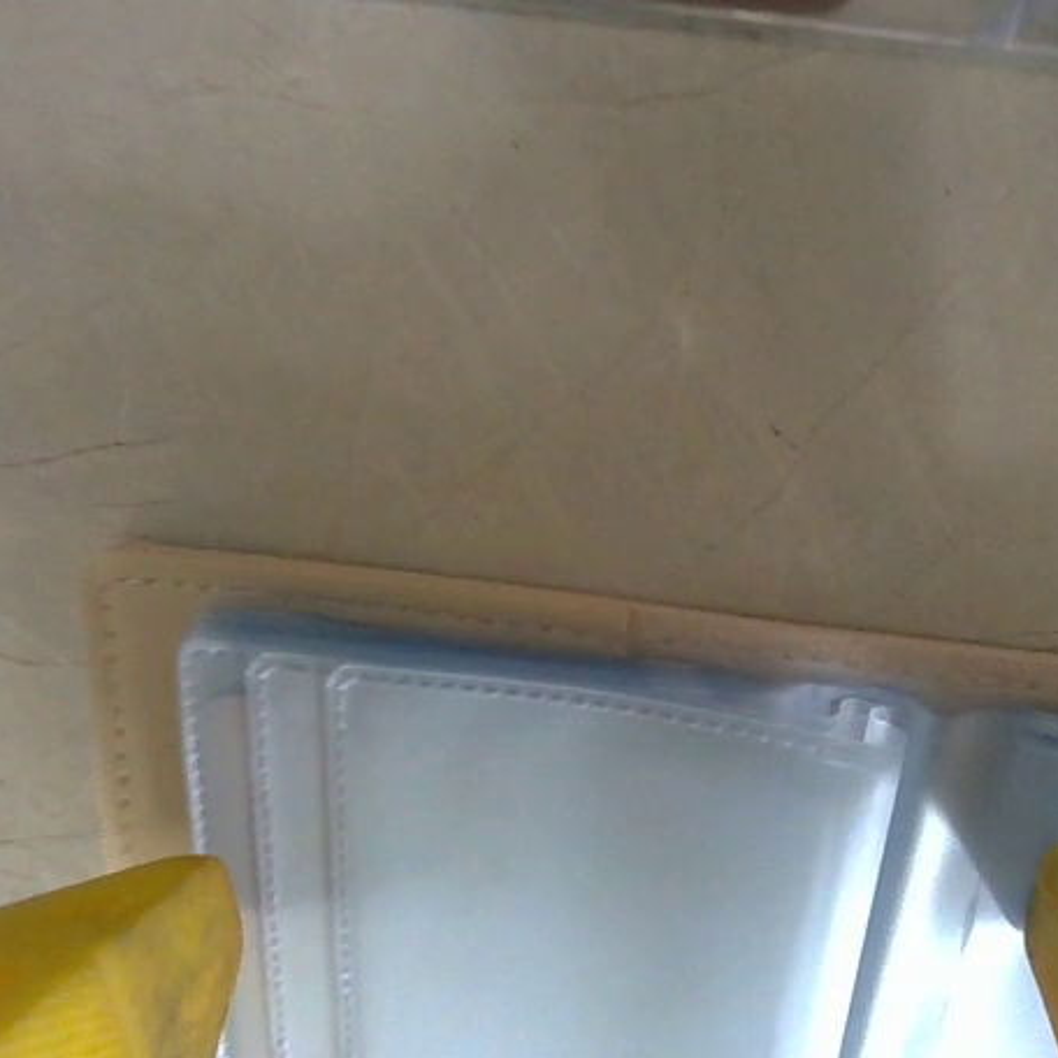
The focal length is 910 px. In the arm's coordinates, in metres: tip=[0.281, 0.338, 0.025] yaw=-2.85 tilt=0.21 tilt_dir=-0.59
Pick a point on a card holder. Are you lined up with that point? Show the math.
Card holder: at (627, 880)
Spot straight below the gripper: (639, 856)
Gap right in the picture ≈ -0.002 m
Gap up in the picture ≈ -0.003 m
Picture right, in the arm's axes = (cos(yaw), sin(yaw)) = (cos(-2.85), sin(-2.85)) = (-0.958, -0.287)
Picture up, in the arm's axes = (-sin(yaw), cos(yaw)) = (0.287, -0.958)
Move = gap right · picture right + gap up · picture up = -0.002 · (-0.958, -0.287) + (-0.003) · (0.287, -0.958) = (0.001, 0.003) m
Target = tip + move = (0.281, 0.338) + (0.001, 0.003) = (0.282, 0.341) m
Length of the move = √(0.001² + 0.003²) = 0.003 m
Lined up (within 0.02 m)? 0.003 < 0.02, so yes
